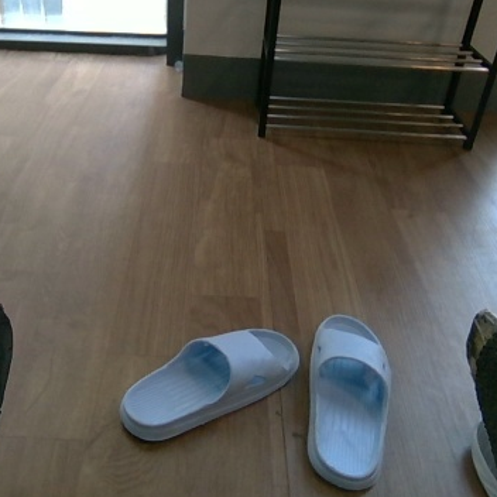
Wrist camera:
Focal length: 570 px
**how long the pale blue slide near (220, 374) is in cm? Round it. Tell me briefly.**
Physically, the pale blue slide near (220, 374) is about 24 cm in length.

**Please work out how wide the pale blue slide near (220, 374) is. (Unit: cm) Round it. Tell me briefly.**
The estimated width of the pale blue slide near (220, 374) is 9 cm.

